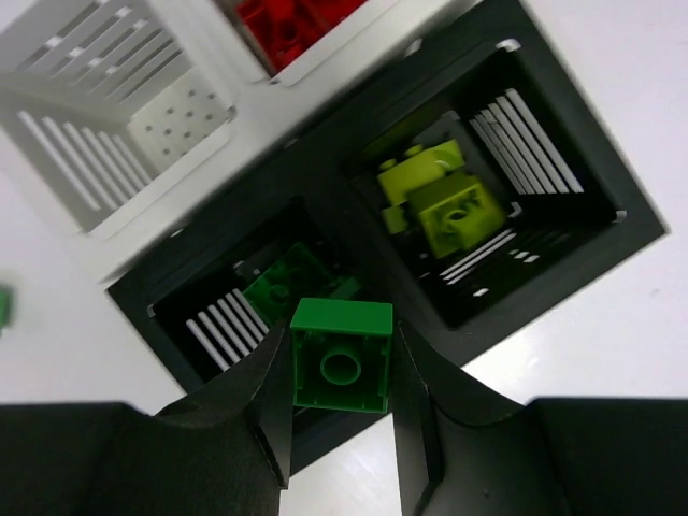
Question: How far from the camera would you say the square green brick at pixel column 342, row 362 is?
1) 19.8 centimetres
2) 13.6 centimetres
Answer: 2

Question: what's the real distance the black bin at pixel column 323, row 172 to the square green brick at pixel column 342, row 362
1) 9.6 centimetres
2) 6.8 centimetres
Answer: 2

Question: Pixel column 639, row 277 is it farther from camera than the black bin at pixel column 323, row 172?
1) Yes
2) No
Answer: 1

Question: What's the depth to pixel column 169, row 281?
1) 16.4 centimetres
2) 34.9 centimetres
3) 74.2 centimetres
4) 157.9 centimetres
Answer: 1

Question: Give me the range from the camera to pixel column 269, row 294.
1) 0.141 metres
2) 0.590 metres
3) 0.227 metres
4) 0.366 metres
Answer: 3

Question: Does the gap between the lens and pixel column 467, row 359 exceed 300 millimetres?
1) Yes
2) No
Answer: 2

